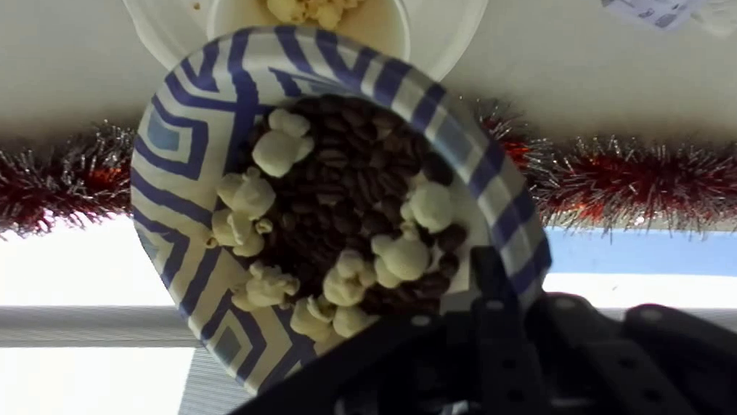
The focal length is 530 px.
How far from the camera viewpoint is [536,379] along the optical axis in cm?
9.1

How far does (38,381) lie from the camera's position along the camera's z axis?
0.53 meters

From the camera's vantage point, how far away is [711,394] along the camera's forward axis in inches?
4.09

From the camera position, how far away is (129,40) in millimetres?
366

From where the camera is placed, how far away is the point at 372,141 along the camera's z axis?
178 mm

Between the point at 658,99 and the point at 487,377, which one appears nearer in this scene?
the point at 487,377

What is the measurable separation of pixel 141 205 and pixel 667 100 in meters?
0.39

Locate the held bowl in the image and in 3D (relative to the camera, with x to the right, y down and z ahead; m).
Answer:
(179, 147), at (-0.065, -0.021, 0.190)

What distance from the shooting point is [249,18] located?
11.13 inches

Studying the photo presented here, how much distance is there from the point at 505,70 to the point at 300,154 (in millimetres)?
251

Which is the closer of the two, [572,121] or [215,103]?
[215,103]

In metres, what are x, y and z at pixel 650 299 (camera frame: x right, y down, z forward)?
(0.308, 0.100, 0.561)

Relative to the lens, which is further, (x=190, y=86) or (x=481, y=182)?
(x=190, y=86)

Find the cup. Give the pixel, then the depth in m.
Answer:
[379,20], 0.294 m

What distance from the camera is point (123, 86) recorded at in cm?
39.1

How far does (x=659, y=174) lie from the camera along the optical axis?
0.44 metres

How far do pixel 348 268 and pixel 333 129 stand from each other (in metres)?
0.05

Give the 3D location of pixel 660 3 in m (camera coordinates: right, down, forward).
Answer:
(0.197, -0.138, 0.351)

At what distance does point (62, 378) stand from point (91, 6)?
364 mm
